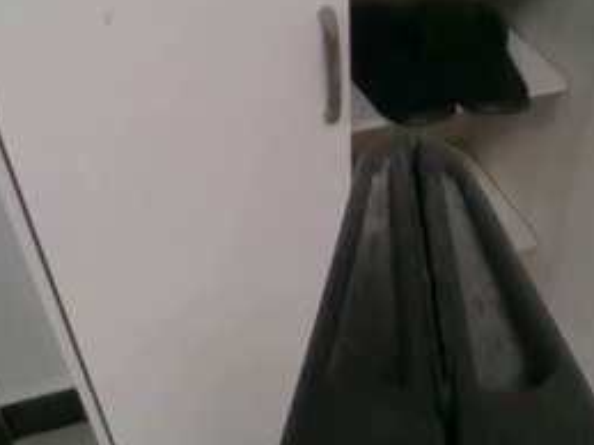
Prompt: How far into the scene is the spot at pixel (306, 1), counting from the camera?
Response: 497 mm

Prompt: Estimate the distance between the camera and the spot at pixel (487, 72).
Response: 681 mm

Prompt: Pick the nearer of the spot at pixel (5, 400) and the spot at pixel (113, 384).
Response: The spot at pixel (113, 384)

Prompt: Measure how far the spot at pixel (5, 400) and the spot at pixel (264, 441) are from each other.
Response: 421 mm

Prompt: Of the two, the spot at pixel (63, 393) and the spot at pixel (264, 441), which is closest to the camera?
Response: The spot at pixel (264, 441)

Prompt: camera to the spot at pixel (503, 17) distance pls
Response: 789 mm

